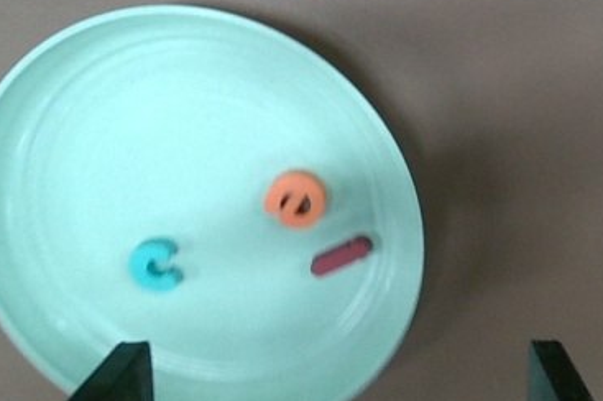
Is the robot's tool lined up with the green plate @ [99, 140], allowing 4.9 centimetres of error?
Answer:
no
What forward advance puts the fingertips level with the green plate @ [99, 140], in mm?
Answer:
approximately 119 millimetres
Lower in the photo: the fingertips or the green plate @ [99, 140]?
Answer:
the fingertips
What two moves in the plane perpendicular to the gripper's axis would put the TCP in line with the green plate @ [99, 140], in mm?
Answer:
left 115 millimetres; up 40 millimetres
